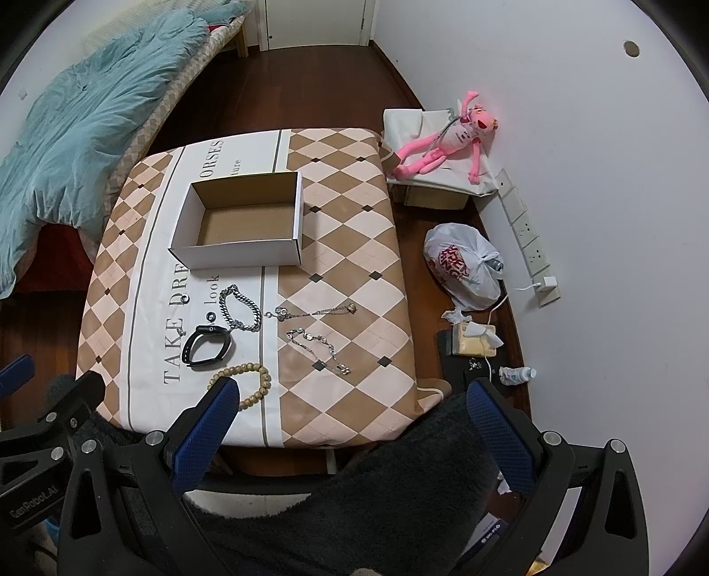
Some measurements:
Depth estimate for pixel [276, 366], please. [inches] 13.2 inches
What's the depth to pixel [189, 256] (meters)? 0.325 meters
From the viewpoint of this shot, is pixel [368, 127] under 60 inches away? yes
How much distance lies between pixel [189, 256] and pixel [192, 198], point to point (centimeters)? 10.1 centimeters
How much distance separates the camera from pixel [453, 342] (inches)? 30.6 inches
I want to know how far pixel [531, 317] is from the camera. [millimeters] 696 millimeters
